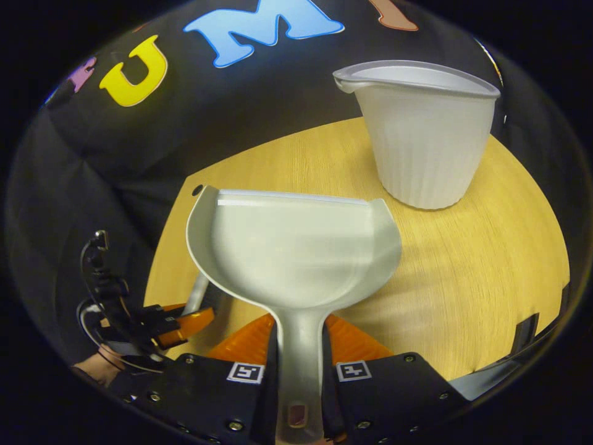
**Kindly provide the distance between the point at (233, 353) and the point at (246, 203).
(A) 84.6 centimeters
(B) 28.9 centimeters
(C) 16.9 centimeters
(D) 49.4 centimeters**
(C)

**Kindly provide the distance between the point at (276, 247) and the point at (273, 350).
(A) 32.7 centimeters
(B) 11.9 centimeters
(C) 19.7 centimeters**
(B)

**Kindly provide the distance between the point at (274, 219) and the point at (299, 303).
(A) 10.0 centimeters
(B) 17.7 centimeters
(C) 5.6 centimeters
(D) 3.2 centimeters**
(A)

**Give me the depth of the point at (274, 219).
(A) 19.8 centimeters
(B) 55.4 centimeters
(C) 33.2 centimeters**
(A)

**Quick one: the point at (233, 353) nearer the lens than the point at (276, 247)?
(A) Yes
(B) No**
(A)

